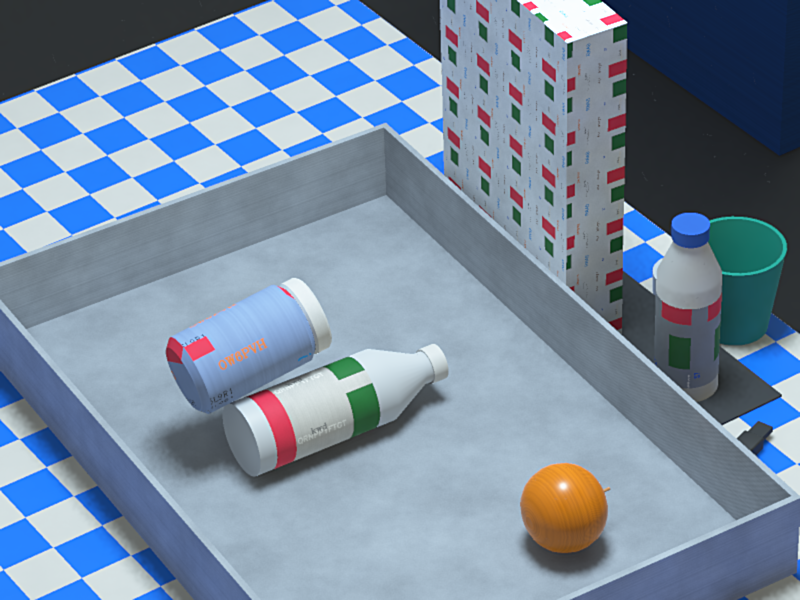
### Depth order question: does the cup at pixel (746, 275) come after pixel (131, 12) going away from the camera?
No

### What's the spatial distance between the bottle at pixel (327, 405) and pixel (131, 12), in feet? Tell me briefly.
The distance from the bottle at pixel (327, 405) to pixel (131, 12) is 6.2 feet.

### Pixel (465, 523): more than 4 feet from the lens or not?
Yes

### Is it more than 17 feet from the camera to the box at pixel (542, 131)?
No

